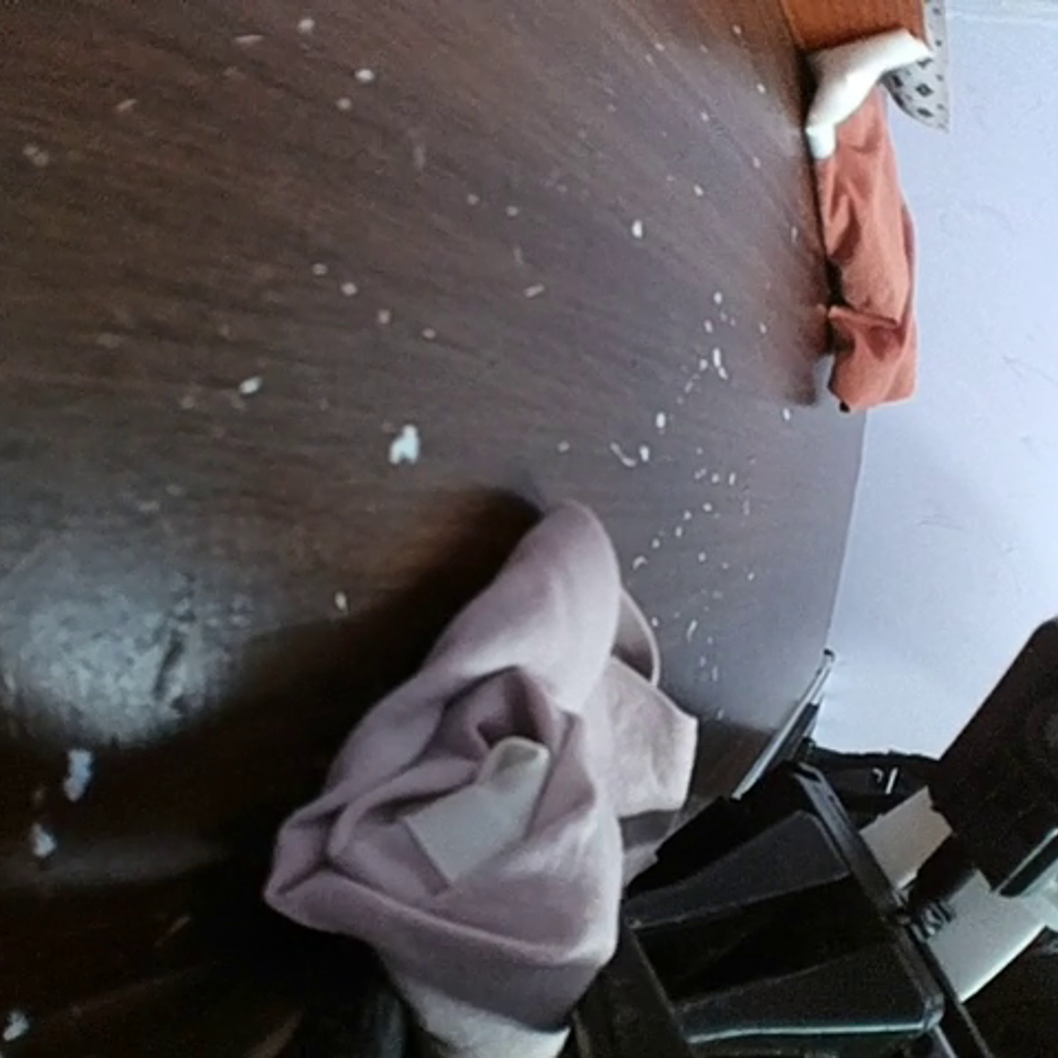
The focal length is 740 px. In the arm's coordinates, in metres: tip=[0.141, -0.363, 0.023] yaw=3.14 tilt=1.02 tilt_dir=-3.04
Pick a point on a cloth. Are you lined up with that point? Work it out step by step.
Cloth: pixel (534, 728)
Where the gripper would land if lowered straight down: (393, 882)
Gap right in the picture ≈ 0.005 m
Gap up in the picture ≈ 0.033 m
Picture right, in the arm's axes = (cos(yaw), sin(yaw)) = (cos(3.14), sin(3.14)) = (-1.000, 0.002)
Picture up, in the arm's axes = (-sin(yaw), cos(yaw)) = (-0.002, -1.000)
Move = gap right × picture right + gap up × picture up = 0.005 × (-1.000, 0.002) + 0.033 × (-0.002, -1.000) = (-0.005, -0.033) m
Goal = tip + move = (0.141, -0.363) + (-0.005, -0.033) = (0.136, -0.396) m
Distance to move = √((-0.005)² + (-0.033)²) = 0.033 m
Lined up (within 0.02 m)? 0.033 ≥ 0.02, so no
